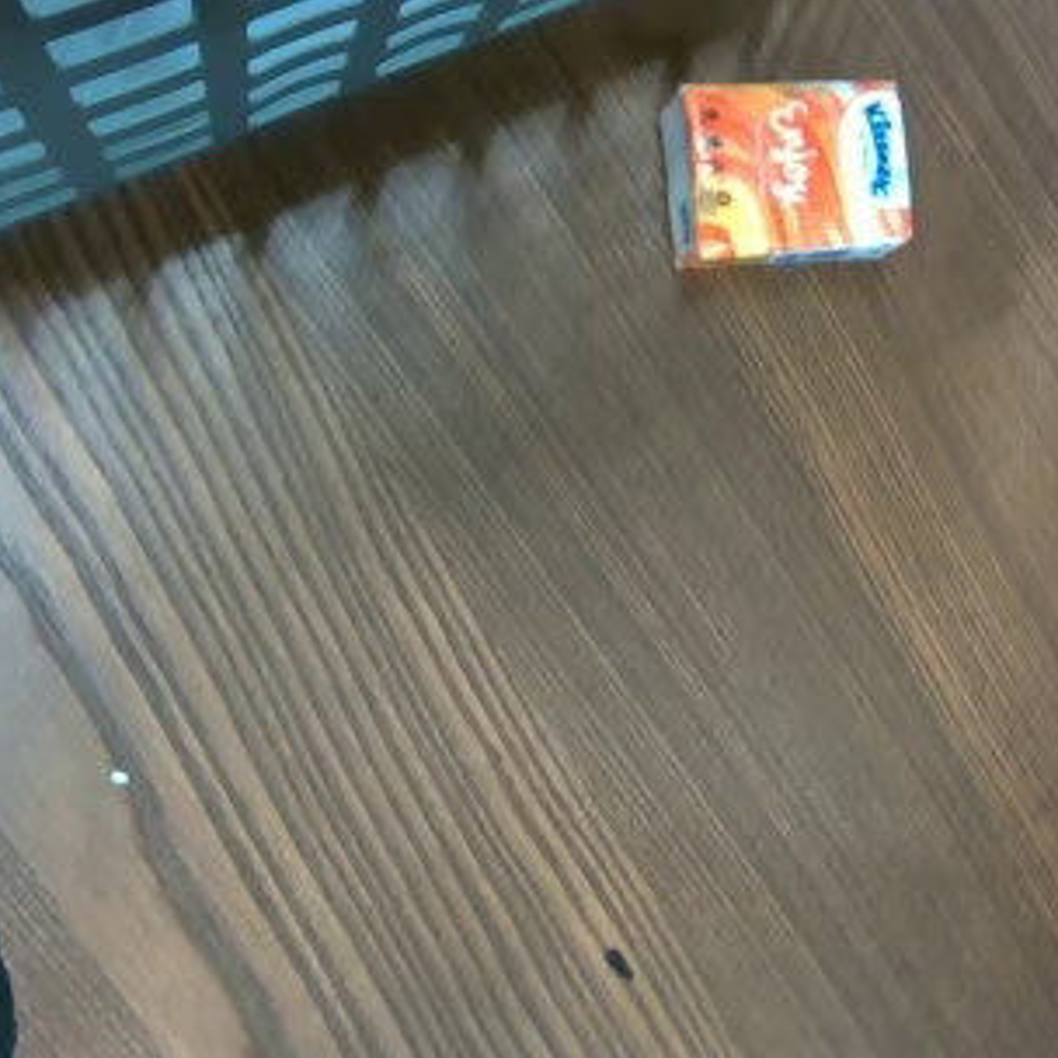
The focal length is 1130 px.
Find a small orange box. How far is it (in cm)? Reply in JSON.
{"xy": [784, 151], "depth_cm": 34.5}
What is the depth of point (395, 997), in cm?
35.1
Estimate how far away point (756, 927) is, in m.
0.377
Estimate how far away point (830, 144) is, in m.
0.348
